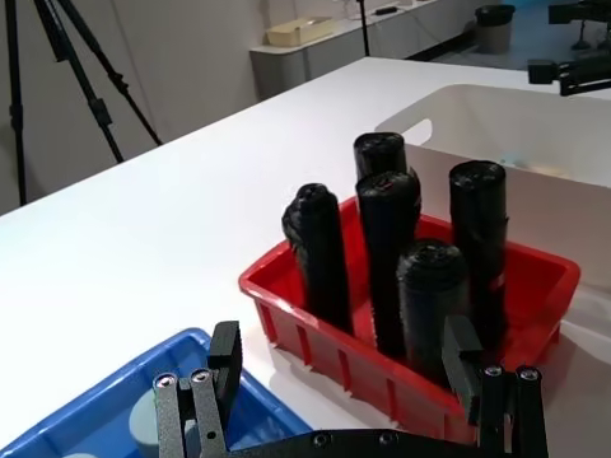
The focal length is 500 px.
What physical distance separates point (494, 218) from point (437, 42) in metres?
3.474

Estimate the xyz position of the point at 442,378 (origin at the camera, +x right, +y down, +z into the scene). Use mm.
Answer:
(93, 101, 339)

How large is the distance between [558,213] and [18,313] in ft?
2.011

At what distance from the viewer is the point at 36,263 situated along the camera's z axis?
70.5 cm

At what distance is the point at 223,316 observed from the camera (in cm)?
53.1

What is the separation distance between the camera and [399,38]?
3235 millimetres

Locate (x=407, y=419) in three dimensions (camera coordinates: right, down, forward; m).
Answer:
(0.076, 0.140, 0.370)

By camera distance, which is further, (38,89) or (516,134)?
(38,89)

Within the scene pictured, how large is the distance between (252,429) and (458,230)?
217mm

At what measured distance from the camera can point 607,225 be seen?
1.374 ft

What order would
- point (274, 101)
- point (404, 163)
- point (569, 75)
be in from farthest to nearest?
point (274, 101) → point (404, 163) → point (569, 75)

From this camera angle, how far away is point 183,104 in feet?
9.773

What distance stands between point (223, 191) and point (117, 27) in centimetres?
225.7

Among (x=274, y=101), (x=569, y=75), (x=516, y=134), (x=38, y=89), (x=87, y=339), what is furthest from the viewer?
(x=38, y=89)

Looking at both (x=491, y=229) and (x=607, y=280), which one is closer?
(x=491, y=229)

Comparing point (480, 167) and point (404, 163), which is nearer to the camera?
point (480, 167)

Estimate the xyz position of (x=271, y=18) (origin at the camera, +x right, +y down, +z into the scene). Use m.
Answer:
(-0.211, -1.323, 3.089)

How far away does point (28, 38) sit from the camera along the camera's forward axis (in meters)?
2.497

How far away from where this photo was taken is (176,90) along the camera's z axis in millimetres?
2921

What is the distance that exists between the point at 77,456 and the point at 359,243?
0.311m

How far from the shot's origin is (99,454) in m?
0.376

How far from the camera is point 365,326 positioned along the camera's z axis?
464mm

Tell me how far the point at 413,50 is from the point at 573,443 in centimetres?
335.2
